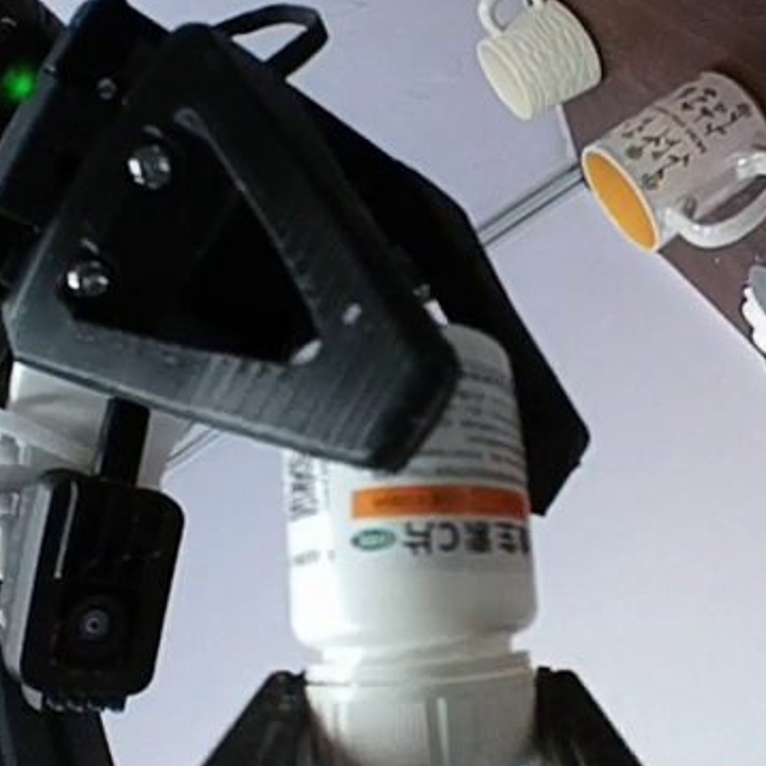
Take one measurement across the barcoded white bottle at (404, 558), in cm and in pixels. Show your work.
Actual span ≈ 3.1 cm
Endpoints: (292, 567), (529, 549)
Span in the image = √((529 − 292)² + (567 − 549)²) = 238 px
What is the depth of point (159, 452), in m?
0.165
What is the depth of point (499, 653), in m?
0.084
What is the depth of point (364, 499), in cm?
8.4
